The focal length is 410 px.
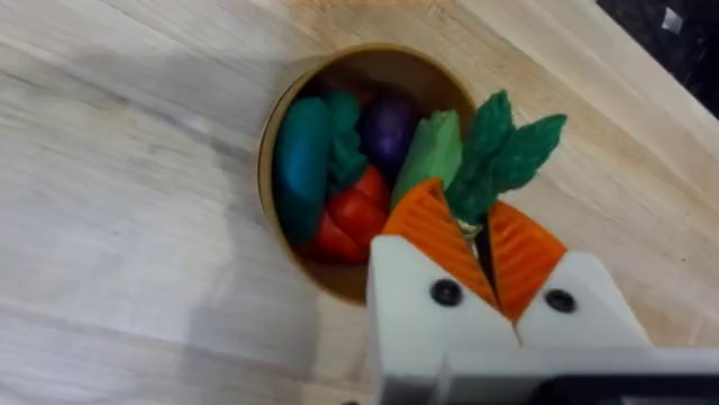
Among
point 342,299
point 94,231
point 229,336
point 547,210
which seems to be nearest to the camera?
point 342,299

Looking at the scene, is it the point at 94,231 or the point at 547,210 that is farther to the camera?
the point at 547,210

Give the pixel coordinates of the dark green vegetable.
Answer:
[503, 152]

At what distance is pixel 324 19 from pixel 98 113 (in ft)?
0.566

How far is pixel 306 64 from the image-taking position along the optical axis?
31.2 centimetres

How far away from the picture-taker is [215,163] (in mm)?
285

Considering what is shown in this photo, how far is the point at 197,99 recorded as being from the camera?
0.280 metres

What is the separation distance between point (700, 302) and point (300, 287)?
53.7 cm

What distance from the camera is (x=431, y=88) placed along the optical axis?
265 mm

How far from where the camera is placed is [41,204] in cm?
24.4

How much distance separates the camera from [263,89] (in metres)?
0.298

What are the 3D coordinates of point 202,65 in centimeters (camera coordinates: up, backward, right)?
(9.7, -28.2, -10.6)

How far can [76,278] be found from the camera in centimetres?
25.2

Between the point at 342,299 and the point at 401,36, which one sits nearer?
the point at 342,299

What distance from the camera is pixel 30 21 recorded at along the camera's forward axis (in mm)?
243

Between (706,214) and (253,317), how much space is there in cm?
58.4

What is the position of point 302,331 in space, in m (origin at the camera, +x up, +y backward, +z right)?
(-0.094, -0.311, -0.041)

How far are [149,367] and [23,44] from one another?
0.694 feet
